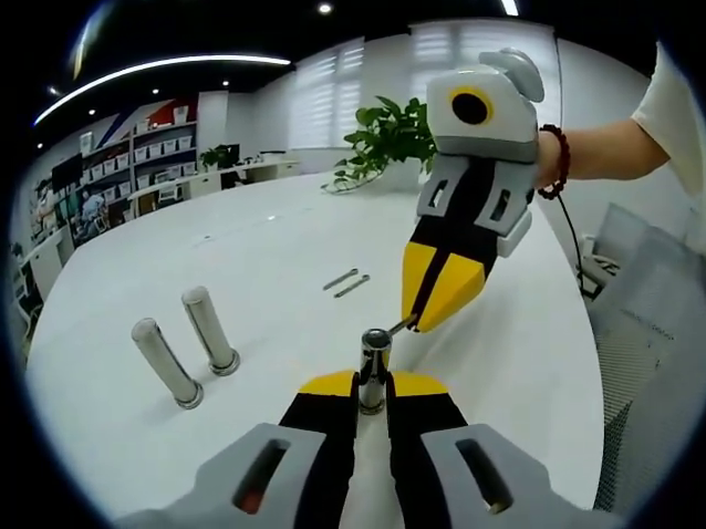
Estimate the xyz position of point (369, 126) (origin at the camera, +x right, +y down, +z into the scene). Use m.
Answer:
(0.053, -0.523, 0.776)

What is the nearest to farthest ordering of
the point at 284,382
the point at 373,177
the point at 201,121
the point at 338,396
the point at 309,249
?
the point at 338,396 → the point at 284,382 → the point at 309,249 → the point at 373,177 → the point at 201,121

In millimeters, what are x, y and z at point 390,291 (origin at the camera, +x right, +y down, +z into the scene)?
(39, 29, 246)

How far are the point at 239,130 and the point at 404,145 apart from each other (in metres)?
5.315

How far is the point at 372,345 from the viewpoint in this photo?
3.98 inches

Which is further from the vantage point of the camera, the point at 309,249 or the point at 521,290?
the point at 309,249

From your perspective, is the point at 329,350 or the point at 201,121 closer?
the point at 329,350

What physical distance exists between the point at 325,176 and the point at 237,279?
99.5 cm

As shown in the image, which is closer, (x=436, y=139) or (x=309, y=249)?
(x=436, y=139)

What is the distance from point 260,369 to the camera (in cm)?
15.0

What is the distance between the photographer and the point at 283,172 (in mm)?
3067

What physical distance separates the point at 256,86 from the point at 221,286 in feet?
19.657

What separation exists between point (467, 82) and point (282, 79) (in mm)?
5135

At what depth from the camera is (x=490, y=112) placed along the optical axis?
0.099 meters

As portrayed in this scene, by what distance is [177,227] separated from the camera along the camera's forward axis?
1.478ft

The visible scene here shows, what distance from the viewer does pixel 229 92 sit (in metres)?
3.710

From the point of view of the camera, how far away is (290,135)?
370.1 cm

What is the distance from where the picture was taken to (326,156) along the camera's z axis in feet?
10.688

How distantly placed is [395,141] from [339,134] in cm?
272.3

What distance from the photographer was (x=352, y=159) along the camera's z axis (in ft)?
2.447

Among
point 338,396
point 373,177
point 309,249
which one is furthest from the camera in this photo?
point 373,177

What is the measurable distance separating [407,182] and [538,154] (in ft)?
2.363

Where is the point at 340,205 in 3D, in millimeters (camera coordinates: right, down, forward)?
(-33, -149, 575)
